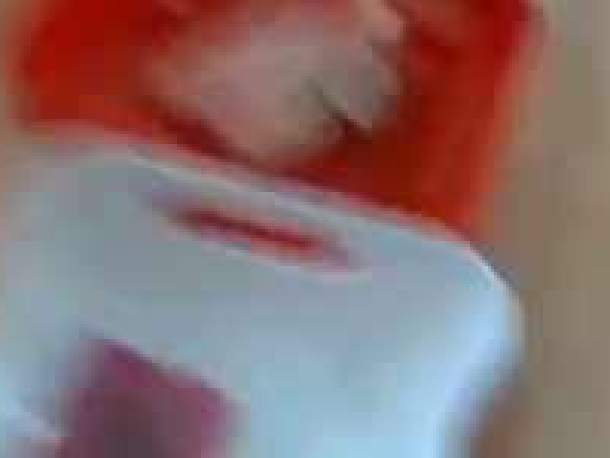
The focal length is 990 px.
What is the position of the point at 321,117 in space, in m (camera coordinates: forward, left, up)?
(0.358, -0.004, 0.038)

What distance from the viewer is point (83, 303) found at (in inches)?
12.48

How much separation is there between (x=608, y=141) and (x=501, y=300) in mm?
167

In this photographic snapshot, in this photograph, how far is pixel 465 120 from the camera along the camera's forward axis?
0.368m

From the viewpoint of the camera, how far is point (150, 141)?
0.333m

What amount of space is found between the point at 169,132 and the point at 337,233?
3.36 inches

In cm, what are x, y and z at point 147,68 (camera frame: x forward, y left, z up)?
(35.2, 5.6, 5.6)

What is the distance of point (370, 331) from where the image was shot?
1.113 ft

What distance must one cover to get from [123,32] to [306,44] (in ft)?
0.206

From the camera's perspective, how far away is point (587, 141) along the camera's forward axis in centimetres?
42.6

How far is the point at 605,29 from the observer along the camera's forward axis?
0.452 metres

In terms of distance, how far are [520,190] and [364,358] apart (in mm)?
100

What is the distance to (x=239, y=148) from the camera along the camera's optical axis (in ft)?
1.153

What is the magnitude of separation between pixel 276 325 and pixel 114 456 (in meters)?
0.074

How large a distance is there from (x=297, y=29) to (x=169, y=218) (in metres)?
0.111

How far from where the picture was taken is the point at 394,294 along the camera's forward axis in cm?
31.4

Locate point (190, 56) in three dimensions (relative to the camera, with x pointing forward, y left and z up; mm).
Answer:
(360, 42, 61)

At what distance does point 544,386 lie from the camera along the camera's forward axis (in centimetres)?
37.6
